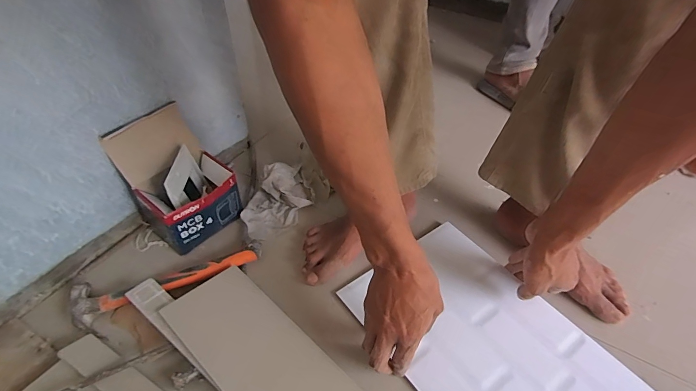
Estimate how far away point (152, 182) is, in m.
0.511
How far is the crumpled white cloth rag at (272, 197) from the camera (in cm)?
65.8
